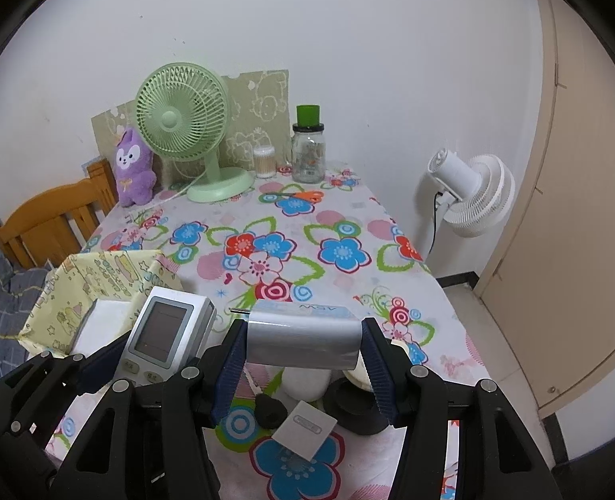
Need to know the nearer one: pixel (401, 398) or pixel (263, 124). Pixel (401, 398).
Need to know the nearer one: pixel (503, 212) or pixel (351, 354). Pixel (351, 354).
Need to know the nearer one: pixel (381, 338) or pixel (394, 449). Pixel (381, 338).
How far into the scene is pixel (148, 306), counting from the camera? 12.4 centimeters.
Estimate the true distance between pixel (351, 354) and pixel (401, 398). 4.7 centimeters.
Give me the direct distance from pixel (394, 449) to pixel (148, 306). 23.5 centimeters.
